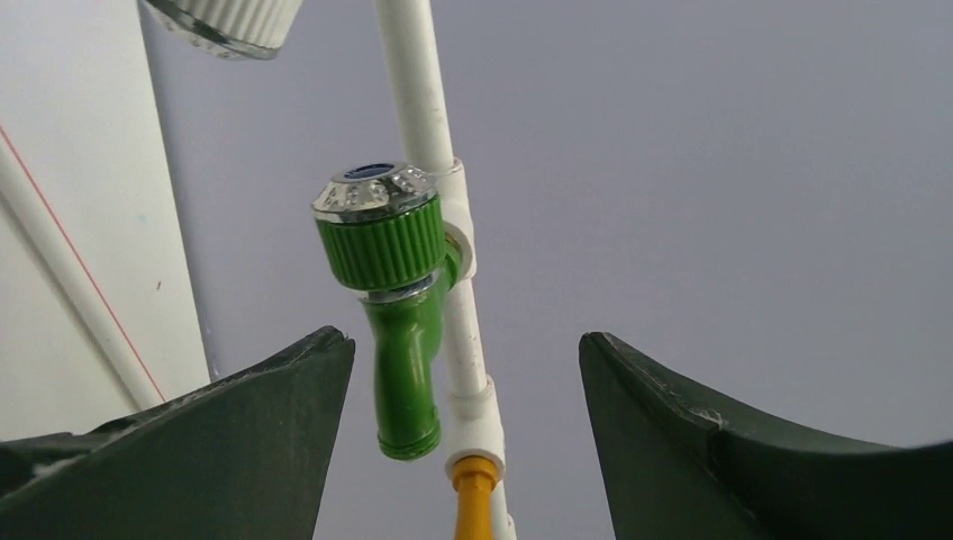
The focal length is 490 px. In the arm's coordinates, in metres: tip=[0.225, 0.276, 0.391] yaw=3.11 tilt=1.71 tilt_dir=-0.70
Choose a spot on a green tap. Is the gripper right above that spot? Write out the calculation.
Green tap: at (391, 252)
Where the gripper would land: (403, 337)
Offset right in the picture ~ -0.026 m
Offset up in the picture ~ -0.007 m (measured in the arm's xy plane; from this camera angle, the point appears above the landing spot)
Picture right, in the arm's axes = (cos(yaw), sin(yaw)) = (cos(3.11), sin(3.11)) = (-1.000, 0.032)
Picture up, in the arm's axes = (-sin(yaw), cos(yaw)) = (-0.032, -1.000)
Move = offset right * picture right + offset up * picture up = -0.026 * (-1.000, 0.032) + (-0.007) * (-0.032, -1.000) = (0.026, 0.006) m
Target = tip + move = (0.225, 0.276) + (0.026, 0.006) = (0.251, 0.282) m
Distance to move = sqrt(0.026**2 + 0.006**2) = 0.027 m
Lined up (within 0.02 m)? 0.027 >= 0.02, so no
